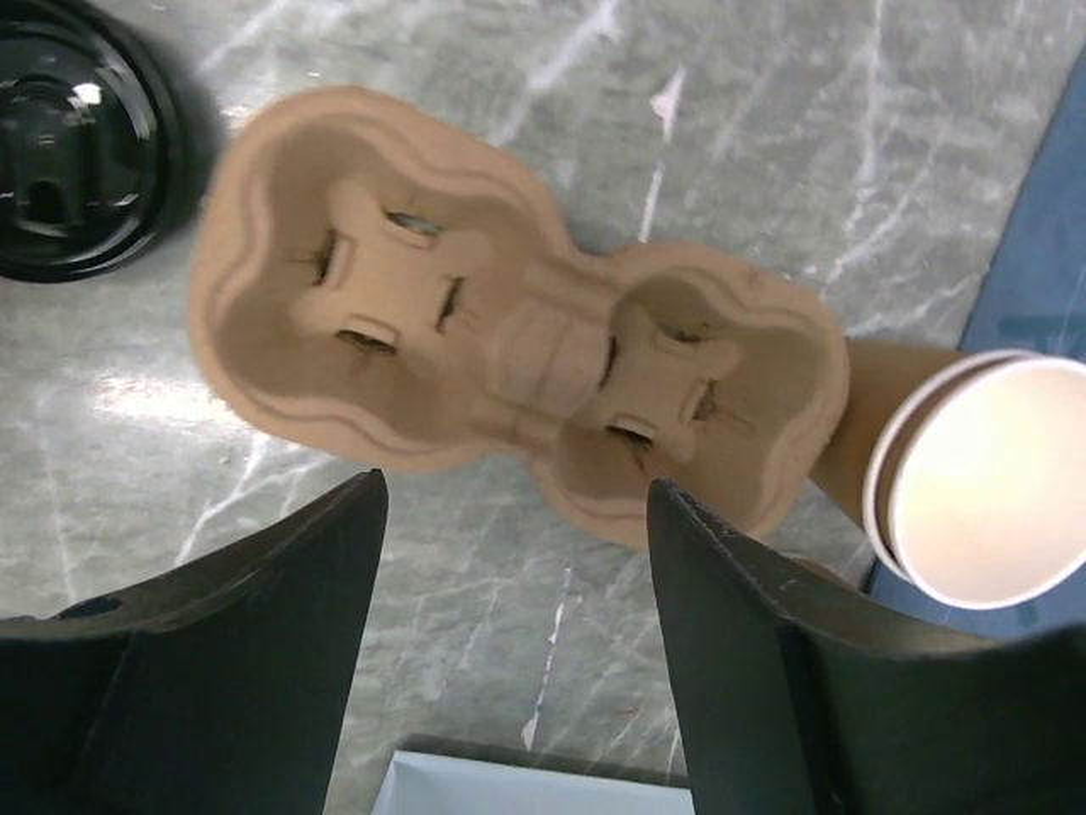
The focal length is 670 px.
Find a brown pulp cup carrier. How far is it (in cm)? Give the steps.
Location: (397, 309)
Edge pixels: (207, 208), (801, 483)
Size in pixels = sqrt((801 - 207)^2 + (483 - 208)^2) = 655 px
Real size ≈ 21.4 cm
Distance = focal length * real size / size in pixels = 670 * 21.4 / 655 = 21.9 cm
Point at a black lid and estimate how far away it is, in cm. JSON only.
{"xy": [92, 148], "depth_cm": 21.8}
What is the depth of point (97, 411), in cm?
26.0
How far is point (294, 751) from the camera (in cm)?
9.7
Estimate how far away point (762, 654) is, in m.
0.073
